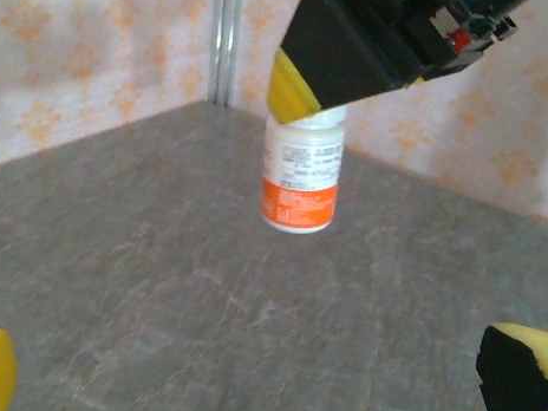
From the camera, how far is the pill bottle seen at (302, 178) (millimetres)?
~252 millimetres
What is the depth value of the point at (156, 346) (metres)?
~0.340 metres
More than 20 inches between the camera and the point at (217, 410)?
No
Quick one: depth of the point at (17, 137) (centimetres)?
~54.1 centimetres
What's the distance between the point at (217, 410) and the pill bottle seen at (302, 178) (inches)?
~6.5 inches
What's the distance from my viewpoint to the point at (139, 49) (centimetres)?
~65.3 centimetres
